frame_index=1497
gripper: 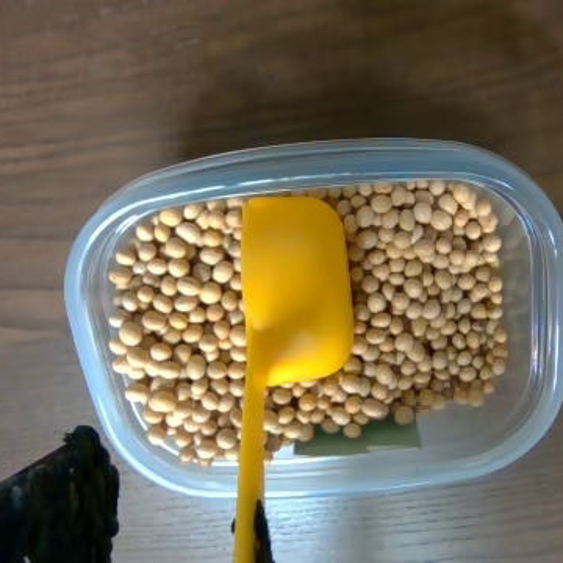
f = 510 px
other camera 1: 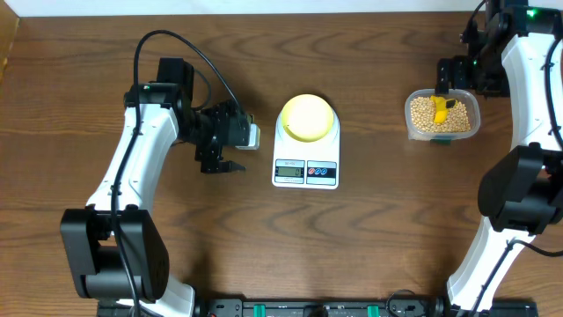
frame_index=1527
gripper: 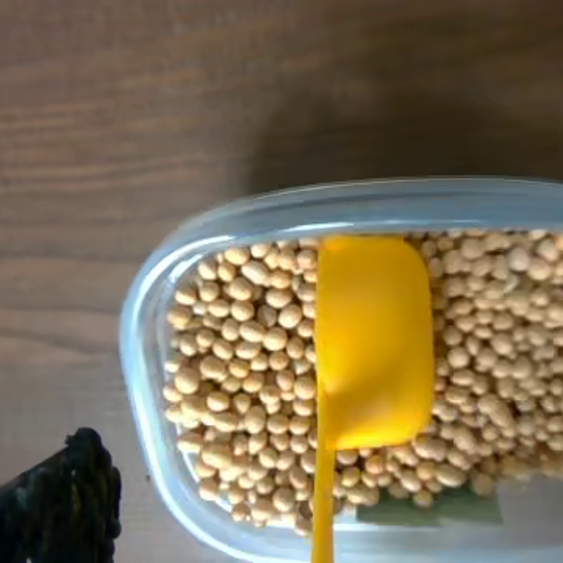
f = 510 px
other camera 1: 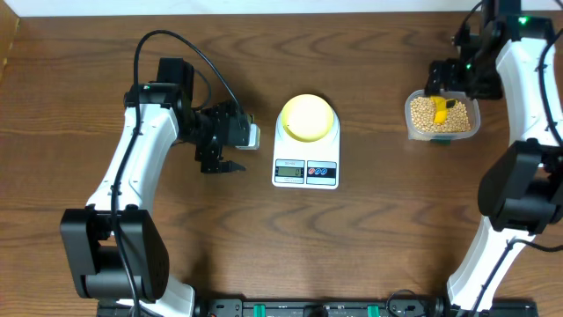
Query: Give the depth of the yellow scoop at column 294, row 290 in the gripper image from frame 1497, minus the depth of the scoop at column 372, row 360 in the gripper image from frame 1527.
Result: 2.0 centimeters
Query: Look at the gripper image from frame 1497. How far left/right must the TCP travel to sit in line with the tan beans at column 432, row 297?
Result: right by 3.1 centimeters
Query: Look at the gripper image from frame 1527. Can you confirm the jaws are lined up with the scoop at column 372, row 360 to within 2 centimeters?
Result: yes
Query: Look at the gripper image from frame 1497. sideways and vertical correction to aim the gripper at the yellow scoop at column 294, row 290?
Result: left by 1.7 centimeters; up by 0.3 centimeters
